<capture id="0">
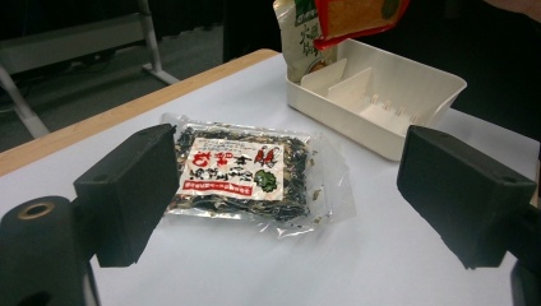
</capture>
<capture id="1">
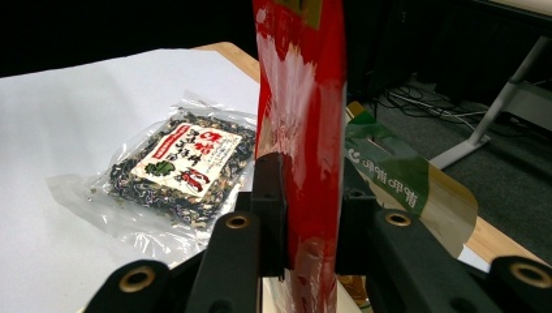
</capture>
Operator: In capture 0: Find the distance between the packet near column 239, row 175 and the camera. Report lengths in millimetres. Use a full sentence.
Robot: The range from the camera to the packet near column 239, row 175 is 325 millimetres.
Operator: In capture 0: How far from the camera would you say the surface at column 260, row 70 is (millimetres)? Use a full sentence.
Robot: From where the picture was taken, the surface at column 260, row 70 is about 574 millimetres away.
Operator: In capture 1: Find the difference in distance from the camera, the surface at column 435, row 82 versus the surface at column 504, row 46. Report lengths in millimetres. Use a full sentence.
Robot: How much farther the surface at column 435, row 82 is than the surface at column 504, row 46 from the camera: 429 millimetres.
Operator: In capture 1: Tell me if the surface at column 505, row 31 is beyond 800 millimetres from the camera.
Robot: Yes.
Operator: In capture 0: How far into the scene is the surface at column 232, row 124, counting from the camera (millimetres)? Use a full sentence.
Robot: Along the camera's viewing axis, the surface at column 232, row 124 is 406 millimetres out.
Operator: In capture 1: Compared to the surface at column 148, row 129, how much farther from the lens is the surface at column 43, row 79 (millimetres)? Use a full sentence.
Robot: Along the depth axis, the surface at column 43, row 79 lies beyond the surface at column 148, row 129 by 109 millimetres.
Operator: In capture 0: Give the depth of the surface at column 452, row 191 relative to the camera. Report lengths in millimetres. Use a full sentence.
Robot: Along the camera's viewing axis, the surface at column 452, row 191 is 77 millimetres out.
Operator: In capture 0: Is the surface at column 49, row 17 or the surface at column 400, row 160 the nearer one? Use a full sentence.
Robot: In the comparison between the surface at column 49, row 17 and the surface at column 400, row 160, the closer to the camera is the surface at column 400, row 160.
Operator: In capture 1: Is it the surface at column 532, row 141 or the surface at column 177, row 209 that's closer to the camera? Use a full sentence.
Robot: In the depth comparison of the surface at column 532, row 141 and the surface at column 177, row 209, the closer one is the surface at column 177, row 209.
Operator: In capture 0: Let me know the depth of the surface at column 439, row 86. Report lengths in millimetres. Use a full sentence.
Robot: In camera coordinates, the surface at column 439, row 86 has a depth of 411 millimetres.
